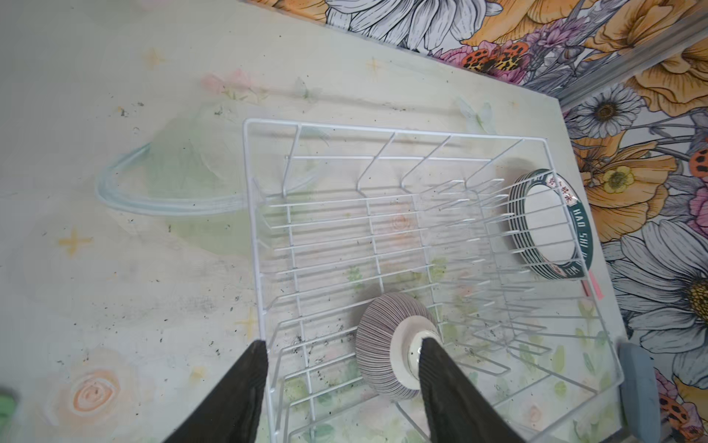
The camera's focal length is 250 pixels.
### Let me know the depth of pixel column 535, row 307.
461 mm

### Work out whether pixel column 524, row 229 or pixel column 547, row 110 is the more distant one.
pixel column 547, row 110

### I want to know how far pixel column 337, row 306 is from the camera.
324 mm

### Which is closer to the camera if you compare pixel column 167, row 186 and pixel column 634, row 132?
pixel column 167, row 186

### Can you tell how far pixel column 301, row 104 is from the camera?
373 mm

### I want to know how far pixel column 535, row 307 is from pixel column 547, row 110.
480 mm

